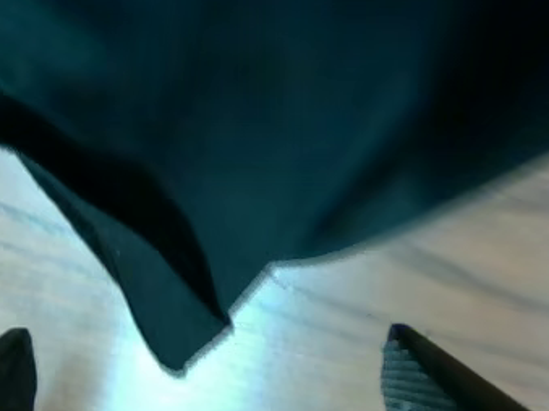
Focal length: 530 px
**From the wrist camera, does the black garment at (263, 63) show up left or right of the gripper?**
Right.

**What depth does the camera see the black garment at (263, 63) at? A rough figure will do. Don't use digits.**
Four inches.

**wrist camera vertical offset from the gripper's centerline to the black garment at (263, 63)
A rough figure will do. Don't use digits.**
Two inches up.

